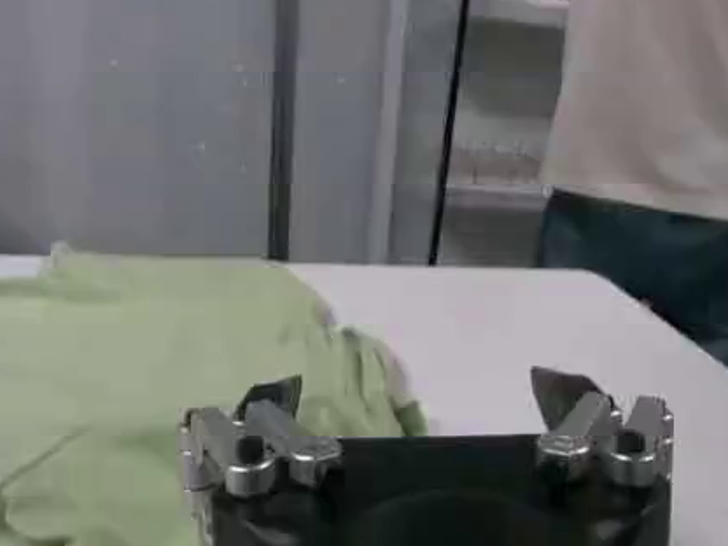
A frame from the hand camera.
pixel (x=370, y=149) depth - 1773 mm
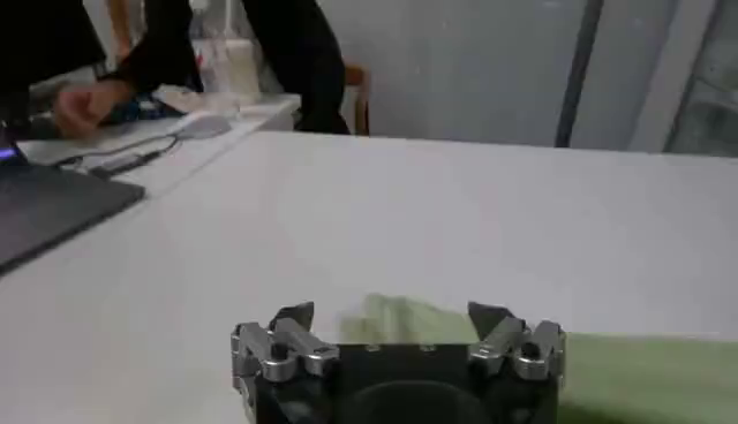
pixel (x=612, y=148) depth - 1785 mm
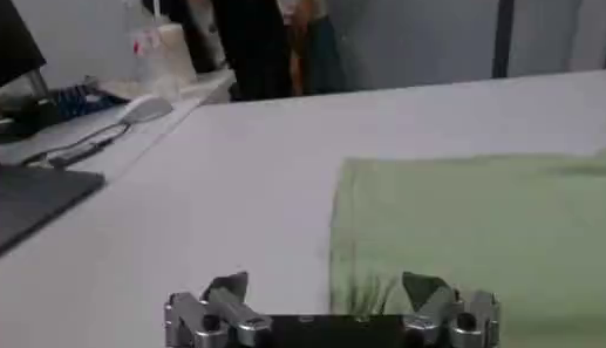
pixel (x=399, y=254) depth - 320 mm
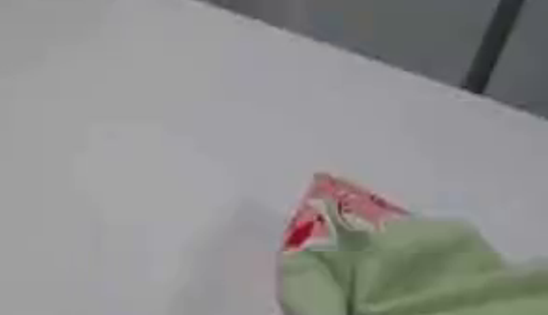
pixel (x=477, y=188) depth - 407 mm
